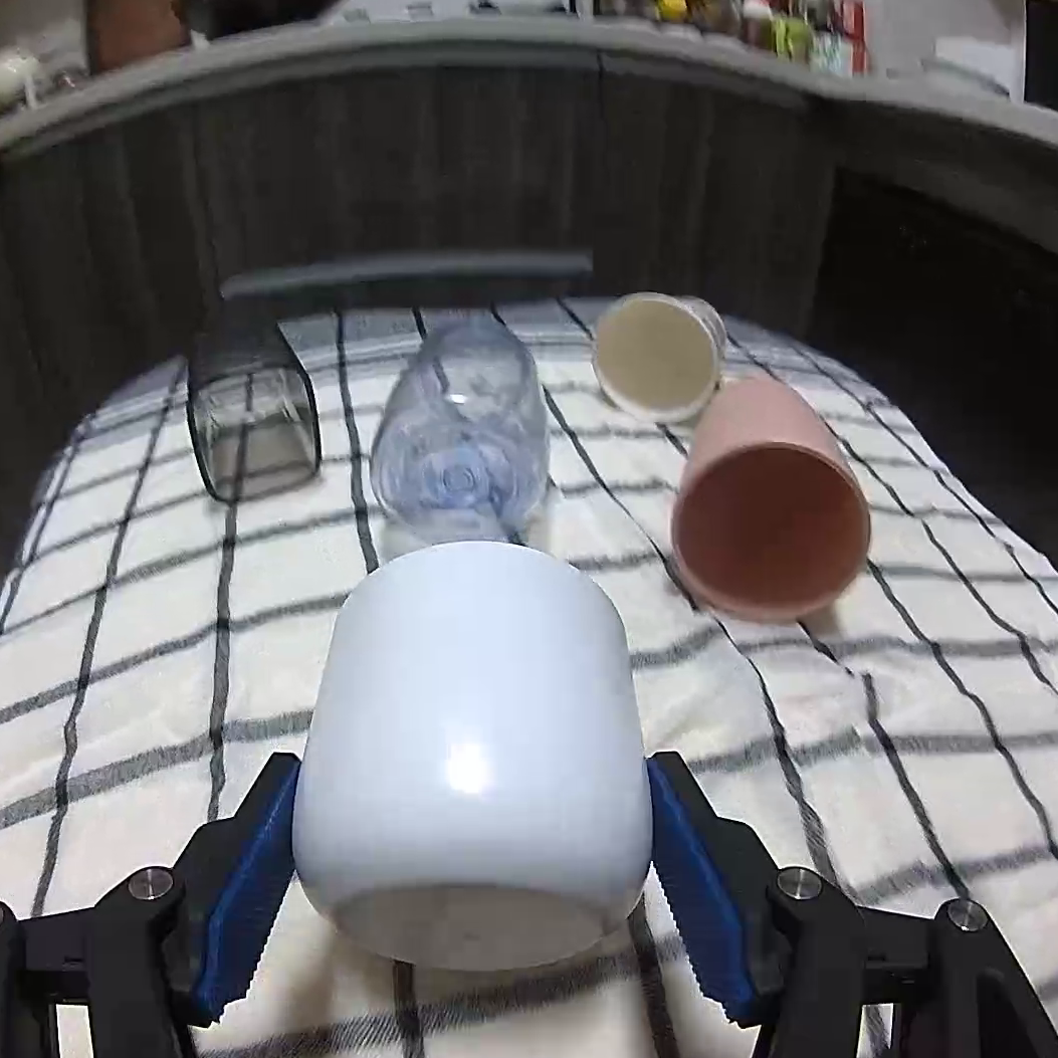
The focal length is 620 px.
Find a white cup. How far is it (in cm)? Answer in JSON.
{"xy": [471, 796], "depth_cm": 8.3}
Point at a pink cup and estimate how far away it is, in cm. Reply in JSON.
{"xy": [773, 515], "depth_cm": 21.6}
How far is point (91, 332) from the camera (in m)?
0.84
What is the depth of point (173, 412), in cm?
36.0
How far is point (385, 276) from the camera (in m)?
0.86
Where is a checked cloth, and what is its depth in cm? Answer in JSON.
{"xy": [951, 732], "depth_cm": 17.6}
